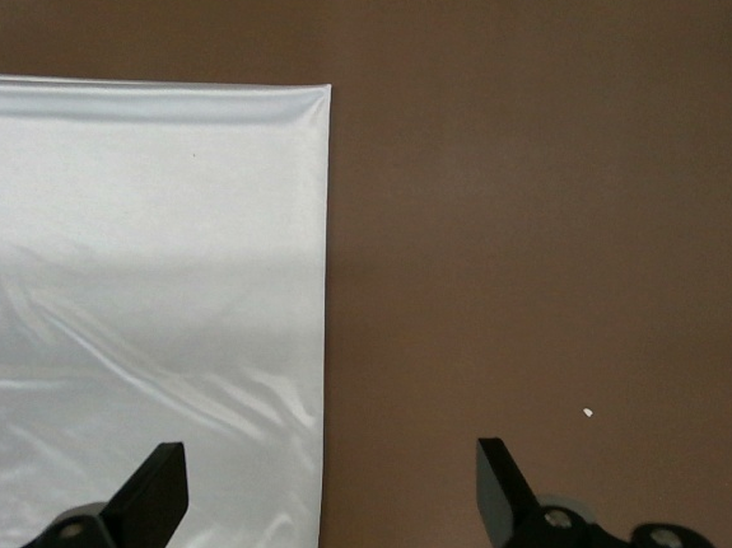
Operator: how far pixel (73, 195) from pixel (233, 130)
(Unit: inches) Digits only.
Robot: 6.2
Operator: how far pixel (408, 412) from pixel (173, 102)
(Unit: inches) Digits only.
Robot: 14.0
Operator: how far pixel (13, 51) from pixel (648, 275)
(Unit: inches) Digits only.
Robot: 23.9
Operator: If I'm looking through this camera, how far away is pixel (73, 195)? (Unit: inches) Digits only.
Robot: 17.4
